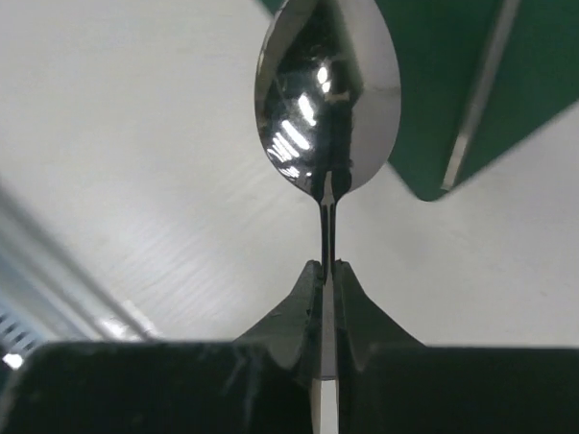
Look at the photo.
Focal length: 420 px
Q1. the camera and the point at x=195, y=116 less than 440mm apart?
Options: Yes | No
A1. Yes

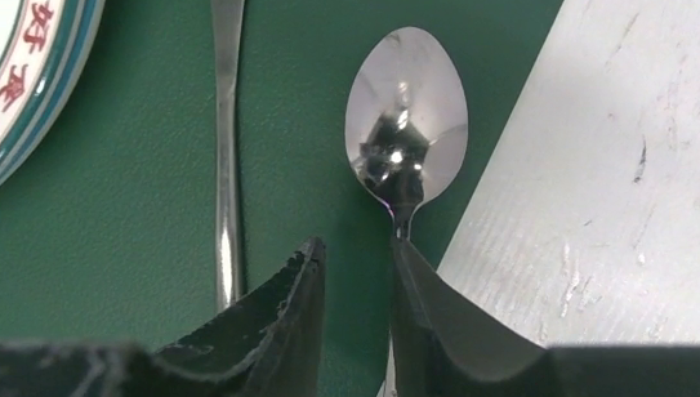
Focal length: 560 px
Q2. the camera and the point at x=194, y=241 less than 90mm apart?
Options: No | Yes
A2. No

